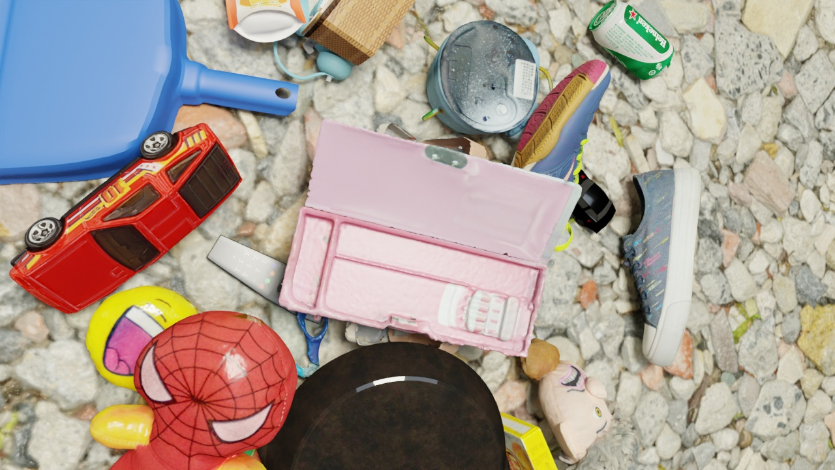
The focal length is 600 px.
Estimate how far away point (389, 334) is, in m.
0.544
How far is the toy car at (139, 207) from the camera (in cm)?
49.9
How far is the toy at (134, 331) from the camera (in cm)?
52.1
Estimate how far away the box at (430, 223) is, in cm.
53.2
